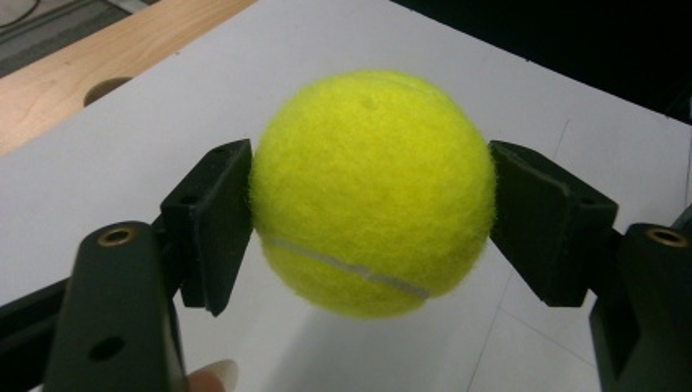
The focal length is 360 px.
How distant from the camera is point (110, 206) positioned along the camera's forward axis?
0.676 ft

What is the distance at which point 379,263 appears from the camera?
88 mm

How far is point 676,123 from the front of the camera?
30.8 centimetres

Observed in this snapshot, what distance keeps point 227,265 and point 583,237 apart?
0.274 ft

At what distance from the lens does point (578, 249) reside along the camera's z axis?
7.9cm

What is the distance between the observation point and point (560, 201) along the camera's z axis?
79 mm

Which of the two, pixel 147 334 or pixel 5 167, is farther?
pixel 5 167

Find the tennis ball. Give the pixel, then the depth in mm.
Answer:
(371, 191), 85 mm

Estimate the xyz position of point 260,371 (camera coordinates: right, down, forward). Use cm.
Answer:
(-4.1, 8.3, 16.8)

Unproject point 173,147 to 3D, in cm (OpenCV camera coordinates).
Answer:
(-11.5, -3.2, 23.6)

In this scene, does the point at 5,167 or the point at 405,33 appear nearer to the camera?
the point at 5,167

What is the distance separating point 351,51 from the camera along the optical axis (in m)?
0.32

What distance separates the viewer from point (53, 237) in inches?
7.55

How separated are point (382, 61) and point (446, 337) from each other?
0.769ft

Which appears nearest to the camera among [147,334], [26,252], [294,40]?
[147,334]

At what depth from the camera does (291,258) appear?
0.10 m

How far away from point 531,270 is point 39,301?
109mm

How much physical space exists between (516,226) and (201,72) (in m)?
0.27
